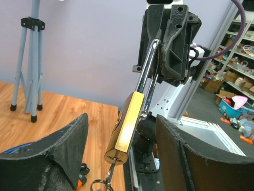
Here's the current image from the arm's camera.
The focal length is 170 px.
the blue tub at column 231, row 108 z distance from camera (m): 3.499
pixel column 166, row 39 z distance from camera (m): 0.195
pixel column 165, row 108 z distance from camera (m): 0.551
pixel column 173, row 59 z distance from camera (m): 0.223
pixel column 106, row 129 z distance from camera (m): 0.674
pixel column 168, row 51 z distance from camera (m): 0.188
